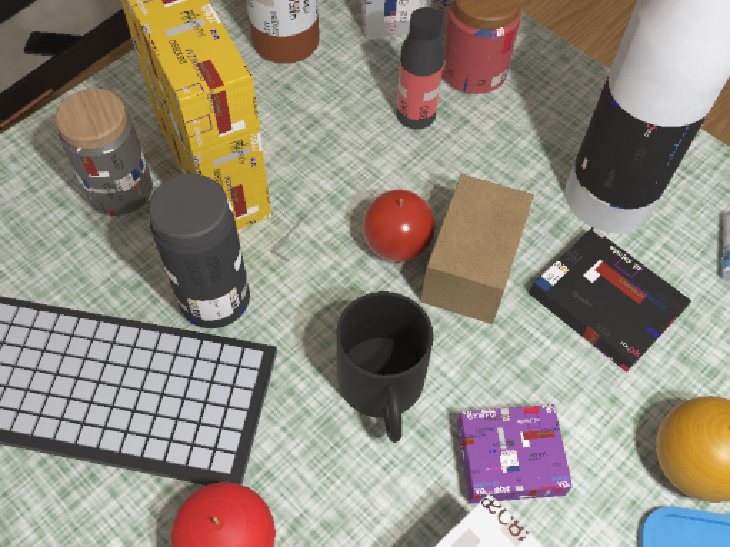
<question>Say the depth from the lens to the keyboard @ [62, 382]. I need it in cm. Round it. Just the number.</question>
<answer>70</answer>
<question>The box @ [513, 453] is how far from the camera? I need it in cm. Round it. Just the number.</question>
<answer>66</answer>
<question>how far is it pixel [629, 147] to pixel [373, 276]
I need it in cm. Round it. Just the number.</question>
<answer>25</answer>
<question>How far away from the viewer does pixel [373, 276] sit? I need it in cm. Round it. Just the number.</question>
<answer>78</answer>
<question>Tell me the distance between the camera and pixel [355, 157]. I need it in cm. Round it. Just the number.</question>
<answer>85</answer>
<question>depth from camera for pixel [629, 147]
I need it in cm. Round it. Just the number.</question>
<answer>71</answer>
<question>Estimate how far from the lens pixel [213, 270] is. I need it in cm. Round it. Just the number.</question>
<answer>66</answer>
